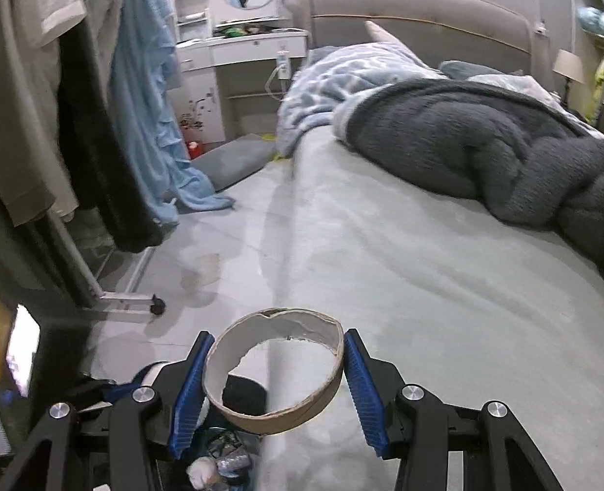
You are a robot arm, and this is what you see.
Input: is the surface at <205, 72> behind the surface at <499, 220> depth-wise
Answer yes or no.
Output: yes
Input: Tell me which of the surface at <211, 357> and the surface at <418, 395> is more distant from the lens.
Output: the surface at <211, 357>
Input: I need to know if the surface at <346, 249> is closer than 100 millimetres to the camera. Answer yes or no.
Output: no
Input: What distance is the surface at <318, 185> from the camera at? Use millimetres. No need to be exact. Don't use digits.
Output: four hundred sixty-five millimetres
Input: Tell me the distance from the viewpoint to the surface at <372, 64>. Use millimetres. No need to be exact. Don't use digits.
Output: eight hundred twenty-four millimetres
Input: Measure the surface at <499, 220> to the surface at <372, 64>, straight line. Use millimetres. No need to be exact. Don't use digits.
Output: seven hundred fourteen millimetres
